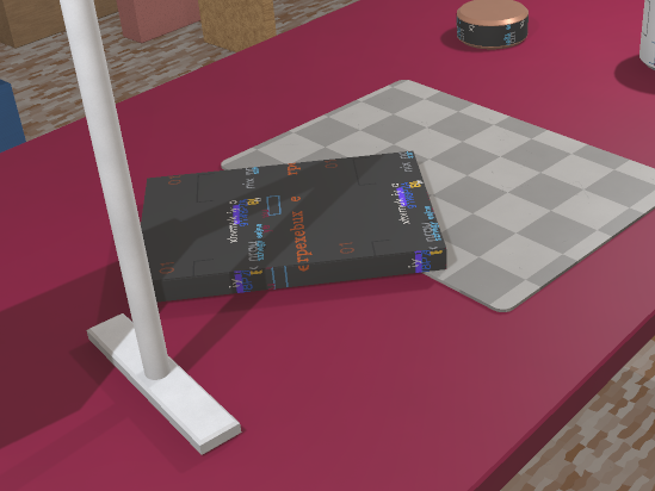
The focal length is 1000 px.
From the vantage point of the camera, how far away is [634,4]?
1250 millimetres

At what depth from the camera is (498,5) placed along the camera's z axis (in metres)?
1.180

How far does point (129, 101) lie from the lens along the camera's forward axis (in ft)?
3.620

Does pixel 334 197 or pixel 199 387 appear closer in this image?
pixel 199 387

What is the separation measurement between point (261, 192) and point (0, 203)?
252mm

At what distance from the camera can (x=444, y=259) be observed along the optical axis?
0.779m

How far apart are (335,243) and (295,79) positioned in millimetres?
384

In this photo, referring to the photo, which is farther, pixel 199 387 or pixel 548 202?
pixel 548 202

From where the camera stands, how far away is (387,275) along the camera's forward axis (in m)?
0.783

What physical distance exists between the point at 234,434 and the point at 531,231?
0.317m

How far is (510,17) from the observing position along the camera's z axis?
1.145 m

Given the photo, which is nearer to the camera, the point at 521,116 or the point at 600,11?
the point at 521,116

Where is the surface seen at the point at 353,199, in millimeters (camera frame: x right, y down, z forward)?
(22, -39, 847)

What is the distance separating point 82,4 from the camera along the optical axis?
54.3 centimetres

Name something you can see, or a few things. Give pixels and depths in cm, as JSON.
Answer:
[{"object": "book", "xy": [289, 225], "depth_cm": 81.9}, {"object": "can", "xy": [492, 23], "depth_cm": 113.9}]

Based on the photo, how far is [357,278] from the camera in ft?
2.566

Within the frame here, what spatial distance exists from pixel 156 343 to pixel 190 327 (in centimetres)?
8.2

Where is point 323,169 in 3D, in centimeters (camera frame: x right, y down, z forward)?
(-0.3, -6.8, 89.5)
